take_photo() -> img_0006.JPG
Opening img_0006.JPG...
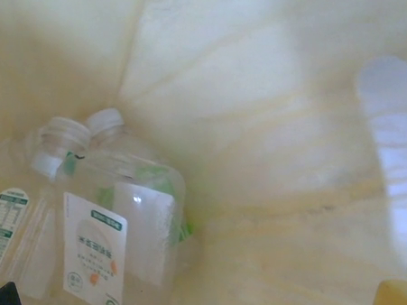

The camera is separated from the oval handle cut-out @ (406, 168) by 0.15 m.
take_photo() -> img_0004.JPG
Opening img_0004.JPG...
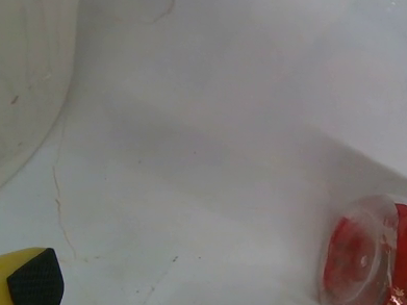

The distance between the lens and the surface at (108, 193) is 0.23 m.
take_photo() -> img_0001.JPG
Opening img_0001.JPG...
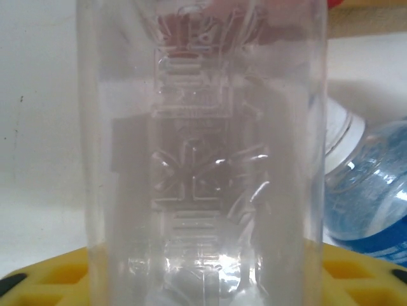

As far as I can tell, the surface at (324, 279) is 0.06 m from the camera.
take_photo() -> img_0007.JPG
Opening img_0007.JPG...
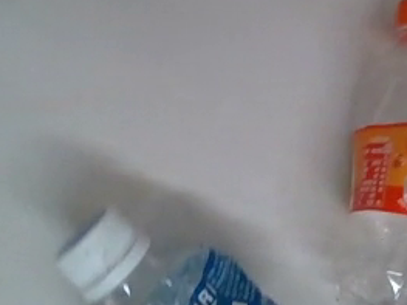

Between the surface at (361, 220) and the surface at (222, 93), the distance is 0.09 m.
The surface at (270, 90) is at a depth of 0.30 m.
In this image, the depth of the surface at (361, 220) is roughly 0.27 m.
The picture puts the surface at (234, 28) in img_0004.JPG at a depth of 0.27 m.
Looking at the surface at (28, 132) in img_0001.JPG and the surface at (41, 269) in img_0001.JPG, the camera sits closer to the surface at (41, 269) in img_0001.JPG.
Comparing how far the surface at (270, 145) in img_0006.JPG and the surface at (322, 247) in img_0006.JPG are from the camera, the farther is the surface at (270, 145) in img_0006.JPG.
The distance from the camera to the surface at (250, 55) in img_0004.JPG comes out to 0.27 m.
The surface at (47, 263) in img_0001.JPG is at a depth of 0.07 m.
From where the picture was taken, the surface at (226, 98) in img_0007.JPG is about 0.29 m away.
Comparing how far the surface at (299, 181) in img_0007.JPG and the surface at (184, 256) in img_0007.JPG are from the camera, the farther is the surface at (299, 181) in img_0007.JPG.
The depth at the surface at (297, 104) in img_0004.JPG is 0.27 m.
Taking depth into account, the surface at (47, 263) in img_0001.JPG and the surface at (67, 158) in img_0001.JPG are 0.08 m apart.
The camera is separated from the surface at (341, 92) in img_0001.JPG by 0.13 m.
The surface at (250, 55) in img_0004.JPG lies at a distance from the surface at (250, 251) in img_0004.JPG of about 0.13 m.
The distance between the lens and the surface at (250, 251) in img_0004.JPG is 0.23 m.
